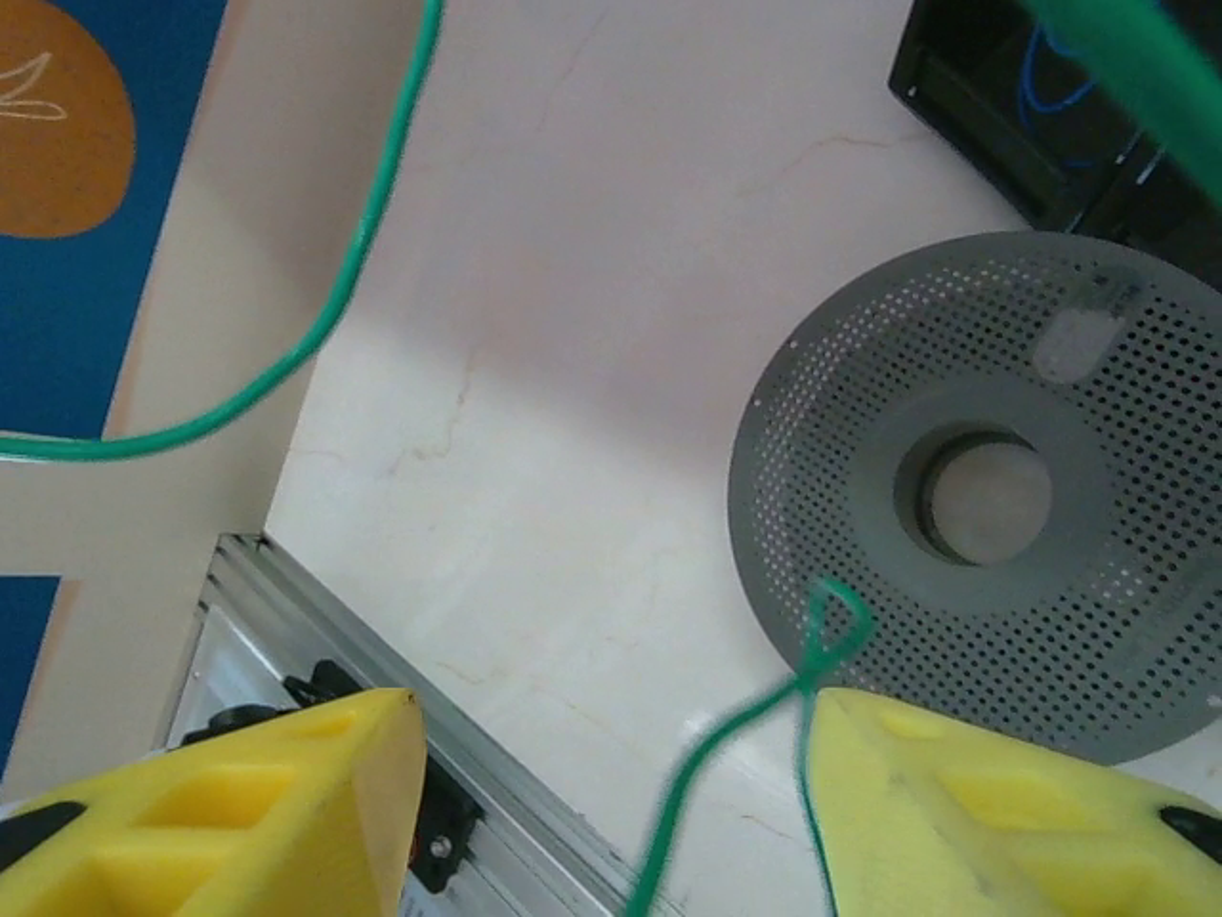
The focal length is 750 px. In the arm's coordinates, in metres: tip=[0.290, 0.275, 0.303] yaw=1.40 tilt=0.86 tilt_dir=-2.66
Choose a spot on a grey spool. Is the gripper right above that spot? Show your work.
Grey spool: at (1072, 348)
Where the gripper would land: (970, 642)
Gap right in the image ~ 0.042 m
Gap up in the image ~ 0.103 m
Image right, in the arm's axes = (cos(yaw), sin(yaw)) = (cos(1.40), sin(1.40)) = (0.170, 0.985)
Image up, in the arm's axes = (-sin(yaw), cos(yaw)) = (-0.985, 0.170)
Move = gap right * image right + gap up * image up = 0.042 * (0.170, 0.985) + 0.103 * (-0.985, 0.170) = (-0.094, 0.059) m
Target = tip + move = (0.290, 0.275) + (-0.094, 0.059) = (0.196, 0.334) m
Length of the move = sqrt((-0.094)**2 + 0.059**2) = 0.111 m
Lined up (within 0.02 m)? 0.111 >= 0.02, so no
